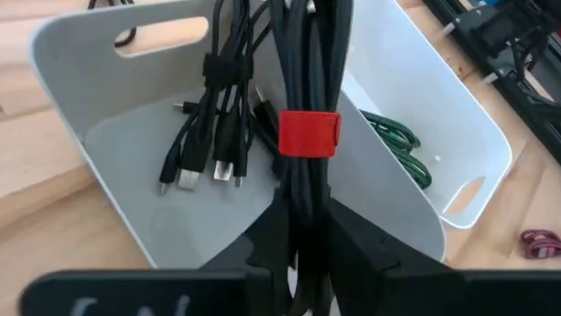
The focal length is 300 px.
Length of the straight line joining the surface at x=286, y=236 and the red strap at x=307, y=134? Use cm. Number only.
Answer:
2.9
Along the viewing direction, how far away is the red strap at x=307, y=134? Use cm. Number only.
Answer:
8.4
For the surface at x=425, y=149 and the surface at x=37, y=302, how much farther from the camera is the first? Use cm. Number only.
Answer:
26.4
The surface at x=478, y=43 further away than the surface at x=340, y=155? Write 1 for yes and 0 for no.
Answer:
1
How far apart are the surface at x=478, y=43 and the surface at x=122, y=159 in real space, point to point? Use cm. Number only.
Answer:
54.4
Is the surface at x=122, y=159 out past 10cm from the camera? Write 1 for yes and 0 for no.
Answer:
1
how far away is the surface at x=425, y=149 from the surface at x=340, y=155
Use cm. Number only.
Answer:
14.5
